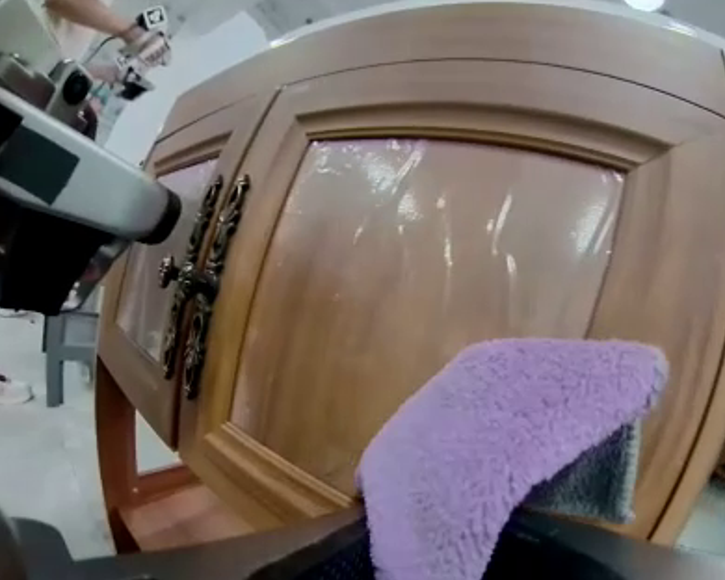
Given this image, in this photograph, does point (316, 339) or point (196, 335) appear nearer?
point (316, 339)

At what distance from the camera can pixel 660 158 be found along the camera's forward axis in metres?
0.07

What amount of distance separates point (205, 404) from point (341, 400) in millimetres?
104

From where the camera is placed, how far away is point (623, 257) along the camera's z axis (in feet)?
0.24

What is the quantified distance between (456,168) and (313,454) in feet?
0.49

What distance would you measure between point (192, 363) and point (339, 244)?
12.1 cm

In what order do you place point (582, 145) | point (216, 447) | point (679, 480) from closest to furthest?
point (679, 480), point (582, 145), point (216, 447)

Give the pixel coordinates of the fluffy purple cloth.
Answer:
[487,463]

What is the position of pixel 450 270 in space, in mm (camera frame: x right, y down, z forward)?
(35, -9, 110)

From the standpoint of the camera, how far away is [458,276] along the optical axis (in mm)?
108

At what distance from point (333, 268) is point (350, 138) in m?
0.08

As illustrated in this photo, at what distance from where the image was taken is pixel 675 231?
6.4 centimetres

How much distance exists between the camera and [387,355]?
11.6cm

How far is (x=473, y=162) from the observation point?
0.12 m

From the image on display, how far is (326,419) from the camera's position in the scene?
125 millimetres

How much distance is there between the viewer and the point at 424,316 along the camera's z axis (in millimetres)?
111

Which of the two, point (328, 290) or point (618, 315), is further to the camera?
point (328, 290)

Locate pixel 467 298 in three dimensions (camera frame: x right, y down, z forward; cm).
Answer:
(4.0, 0.2, 10.4)
